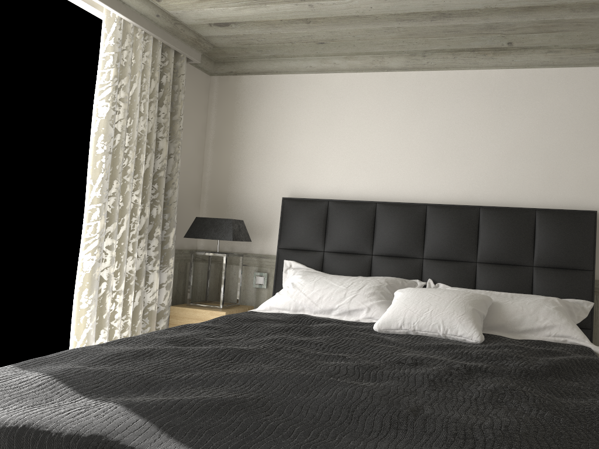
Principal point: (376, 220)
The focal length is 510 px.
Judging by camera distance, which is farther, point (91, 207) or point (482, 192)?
point (482, 192)

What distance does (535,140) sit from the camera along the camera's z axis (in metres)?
3.82

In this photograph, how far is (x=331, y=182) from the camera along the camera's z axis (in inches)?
166

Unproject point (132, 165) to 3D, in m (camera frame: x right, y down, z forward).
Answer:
(-1.67, -0.38, 3.50)

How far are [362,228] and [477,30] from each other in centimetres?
165

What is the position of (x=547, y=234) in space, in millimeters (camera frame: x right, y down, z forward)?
(1218, 100, 3628)

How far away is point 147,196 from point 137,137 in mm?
427

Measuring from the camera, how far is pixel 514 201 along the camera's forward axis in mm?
3829

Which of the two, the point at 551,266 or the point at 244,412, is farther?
the point at 551,266

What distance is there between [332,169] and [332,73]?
0.81m

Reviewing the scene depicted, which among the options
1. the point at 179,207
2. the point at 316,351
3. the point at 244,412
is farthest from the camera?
the point at 179,207

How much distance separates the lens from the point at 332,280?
3.59 m

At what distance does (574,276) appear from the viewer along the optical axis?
3557 mm

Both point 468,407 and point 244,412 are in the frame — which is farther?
point 468,407

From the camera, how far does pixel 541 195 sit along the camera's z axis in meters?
3.78

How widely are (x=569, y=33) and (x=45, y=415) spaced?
11.5 ft

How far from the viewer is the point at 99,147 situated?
326 centimetres

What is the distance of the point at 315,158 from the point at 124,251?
160cm

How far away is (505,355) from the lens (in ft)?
7.93

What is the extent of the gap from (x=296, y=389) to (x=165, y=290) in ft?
8.30

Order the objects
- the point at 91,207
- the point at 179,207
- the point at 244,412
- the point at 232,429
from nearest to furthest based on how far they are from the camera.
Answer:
the point at 232,429, the point at 244,412, the point at 91,207, the point at 179,207

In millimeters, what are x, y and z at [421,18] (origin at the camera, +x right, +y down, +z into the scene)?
(299, -1328, 3353)

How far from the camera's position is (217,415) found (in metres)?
1.42
